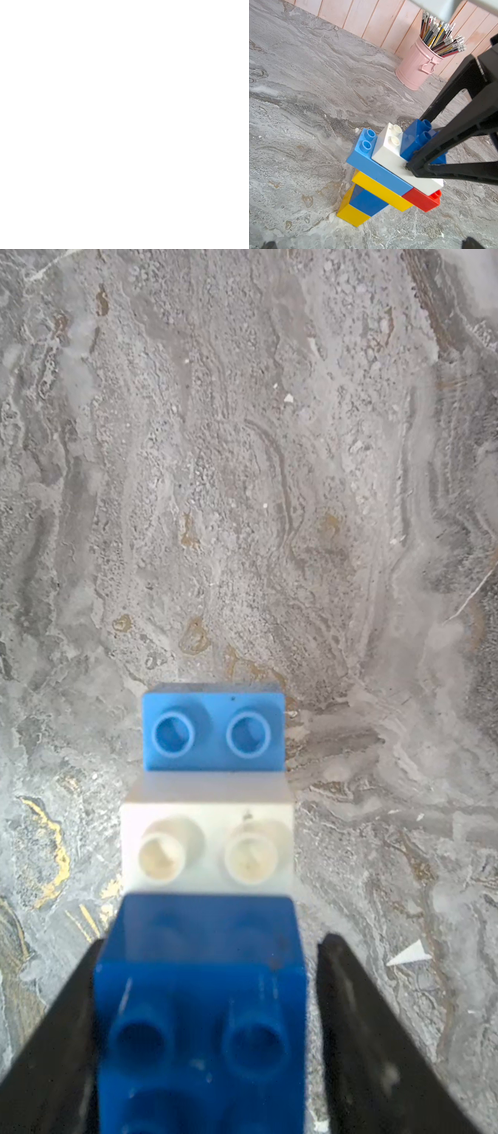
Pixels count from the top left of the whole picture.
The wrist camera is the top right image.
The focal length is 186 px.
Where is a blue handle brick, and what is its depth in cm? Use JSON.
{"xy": [365, 201], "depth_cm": 19.3}
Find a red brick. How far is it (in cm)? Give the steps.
Position in the image: (420, 201)
Opposite edges: (403, 198), (439, 202)
Apparent span = sqrt((439 - 403)^2 + (202 - 198)^2) = 36 px
Real span: about 3.0 cm
Depth = focal length * real span / apparent span = 186 * 3.0 / 36 = 15.5 cm
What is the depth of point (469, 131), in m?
0.103
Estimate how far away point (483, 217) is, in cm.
38.3
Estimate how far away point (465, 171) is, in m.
0.119
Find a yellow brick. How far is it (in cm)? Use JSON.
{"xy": [353, 216], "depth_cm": 22.0}
